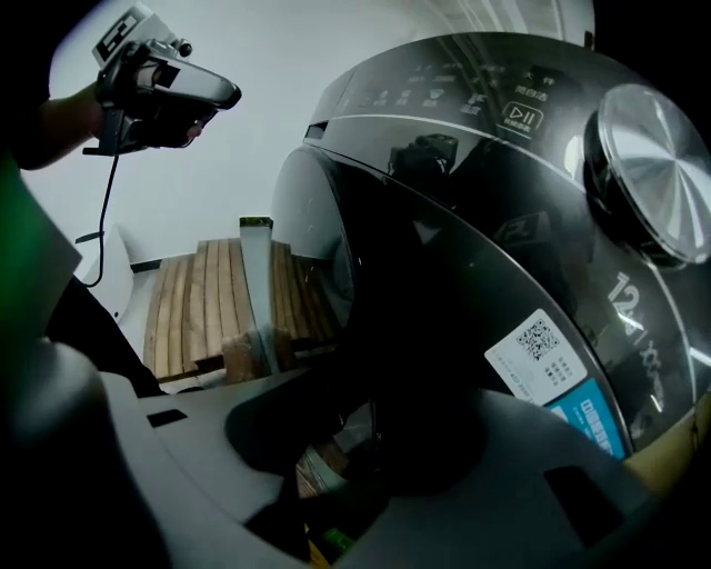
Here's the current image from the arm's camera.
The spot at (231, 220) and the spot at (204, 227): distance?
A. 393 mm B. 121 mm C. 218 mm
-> C.
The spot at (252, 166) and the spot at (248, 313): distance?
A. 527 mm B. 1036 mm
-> B.
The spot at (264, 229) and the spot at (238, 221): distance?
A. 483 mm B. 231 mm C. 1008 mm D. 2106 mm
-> B.
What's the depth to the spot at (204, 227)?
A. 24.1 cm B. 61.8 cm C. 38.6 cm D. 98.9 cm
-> D.
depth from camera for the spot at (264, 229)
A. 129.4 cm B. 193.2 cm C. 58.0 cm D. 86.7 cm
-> A.
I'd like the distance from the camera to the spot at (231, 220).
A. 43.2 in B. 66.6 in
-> A.
